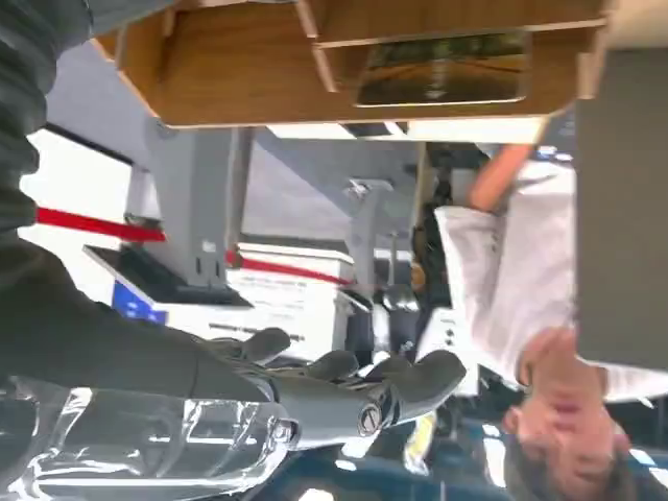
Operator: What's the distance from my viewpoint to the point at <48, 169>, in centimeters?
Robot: 315.5
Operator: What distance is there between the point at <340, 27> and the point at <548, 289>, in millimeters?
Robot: 785
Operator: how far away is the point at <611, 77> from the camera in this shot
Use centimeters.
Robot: 33.3
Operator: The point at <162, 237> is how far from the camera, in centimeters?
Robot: 136.1
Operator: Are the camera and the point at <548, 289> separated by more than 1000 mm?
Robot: No.
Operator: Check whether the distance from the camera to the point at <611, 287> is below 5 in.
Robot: No.
